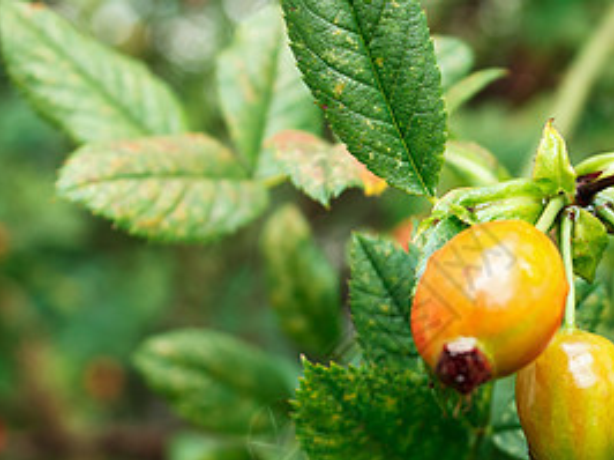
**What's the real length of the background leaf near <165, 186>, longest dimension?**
approx. 1.1 in

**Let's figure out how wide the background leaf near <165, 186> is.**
approx. 0.5 in

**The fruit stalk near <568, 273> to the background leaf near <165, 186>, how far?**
approx. 2.5 in

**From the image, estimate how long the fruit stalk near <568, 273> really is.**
approx. 0.5 in

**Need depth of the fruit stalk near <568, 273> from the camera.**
approx. 5.2 in

